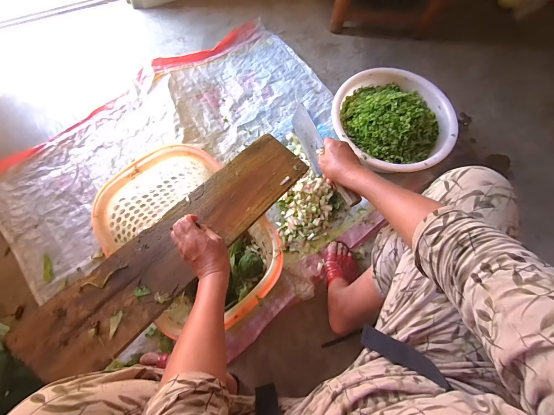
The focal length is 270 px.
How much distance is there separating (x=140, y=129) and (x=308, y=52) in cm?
68.9

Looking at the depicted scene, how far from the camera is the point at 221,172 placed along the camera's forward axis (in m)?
0.599

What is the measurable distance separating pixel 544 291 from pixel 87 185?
1027mm

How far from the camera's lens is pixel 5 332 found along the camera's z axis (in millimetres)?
492

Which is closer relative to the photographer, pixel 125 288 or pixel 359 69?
pixel 125 288

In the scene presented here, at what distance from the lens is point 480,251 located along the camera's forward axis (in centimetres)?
30.2

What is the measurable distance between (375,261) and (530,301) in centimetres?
32.0

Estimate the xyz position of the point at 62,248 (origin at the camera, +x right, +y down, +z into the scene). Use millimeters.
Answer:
(-609, 117, 772)

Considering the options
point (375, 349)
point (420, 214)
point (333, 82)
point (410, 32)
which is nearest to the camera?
point (420, 214)

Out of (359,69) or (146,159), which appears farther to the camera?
(359,69)

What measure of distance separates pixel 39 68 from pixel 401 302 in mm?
1428

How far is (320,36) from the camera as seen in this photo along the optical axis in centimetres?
108.9

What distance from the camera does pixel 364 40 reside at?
107.0 cm

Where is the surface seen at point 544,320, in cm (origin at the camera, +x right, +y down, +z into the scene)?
(21.7, 9.2, 22.1)

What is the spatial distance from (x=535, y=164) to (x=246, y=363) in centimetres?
112.0

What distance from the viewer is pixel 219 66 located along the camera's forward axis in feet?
3.327

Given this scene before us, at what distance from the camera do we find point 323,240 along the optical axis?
0.796 m

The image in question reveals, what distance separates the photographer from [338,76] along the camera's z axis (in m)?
1.025

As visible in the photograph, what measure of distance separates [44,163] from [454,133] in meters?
1.251

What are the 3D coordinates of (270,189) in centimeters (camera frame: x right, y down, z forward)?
(-1.4, -3.9, 58.8)

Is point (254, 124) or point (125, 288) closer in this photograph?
point (125, 288)

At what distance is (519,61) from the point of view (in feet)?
3.474

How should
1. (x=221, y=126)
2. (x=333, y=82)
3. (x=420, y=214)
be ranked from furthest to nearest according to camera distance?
1. (x=333, y=82)
2. (x=221, y=126)
3. (x=420, y=214)
